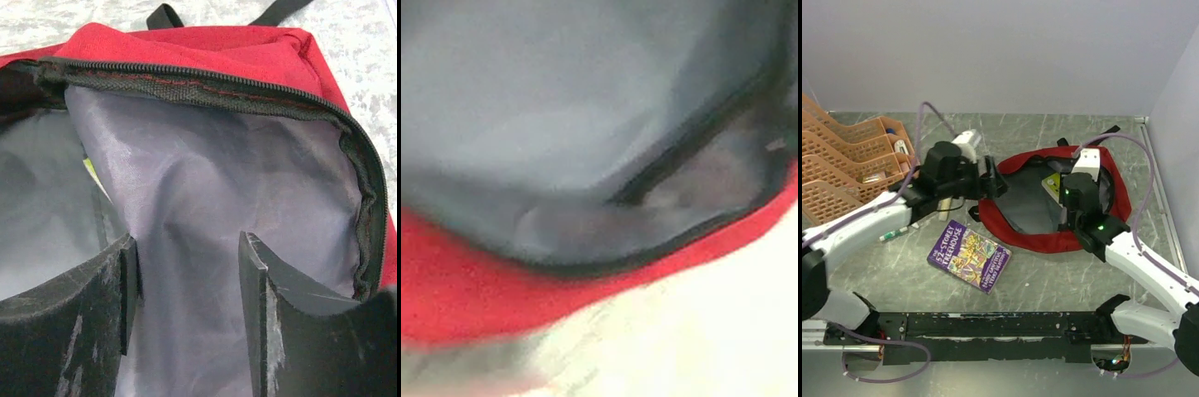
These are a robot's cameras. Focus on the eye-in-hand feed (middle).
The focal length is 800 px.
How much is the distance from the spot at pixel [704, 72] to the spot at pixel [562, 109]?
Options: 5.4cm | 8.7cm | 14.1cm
8.7cm
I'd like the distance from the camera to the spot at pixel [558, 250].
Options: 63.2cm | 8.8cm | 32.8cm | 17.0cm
32.8cm
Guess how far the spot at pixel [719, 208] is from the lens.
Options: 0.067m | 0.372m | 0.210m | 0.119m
0.372m
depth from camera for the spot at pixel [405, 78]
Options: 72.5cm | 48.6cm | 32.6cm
32.6cm
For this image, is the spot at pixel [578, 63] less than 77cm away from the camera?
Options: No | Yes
Yes
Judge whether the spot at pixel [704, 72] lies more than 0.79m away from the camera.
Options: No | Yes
No
